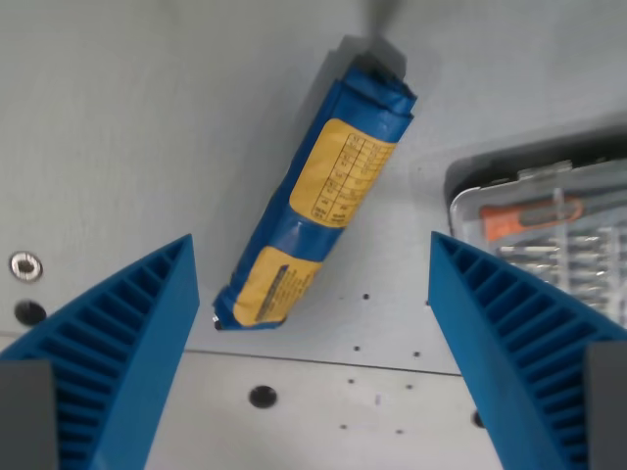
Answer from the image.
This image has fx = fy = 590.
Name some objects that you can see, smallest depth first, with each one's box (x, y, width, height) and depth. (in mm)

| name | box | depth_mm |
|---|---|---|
| blue battery pack | [214, 58, 202, 271] | 262 |
| silver drill bit | [547, 235, 59, 10] | 306 |
| silver drill bit | [497, 245, 62, 13] | 308 |
| silver drill bit | [549, 250, 58, 12] | 311 |
| silver drill bit | [508, 259, 49, 13] | 313 |
| silver drill bit | [570, 283, 38, 15] | 323 |
| silver drill bit | [584, 300, 24, 11] | 329 |

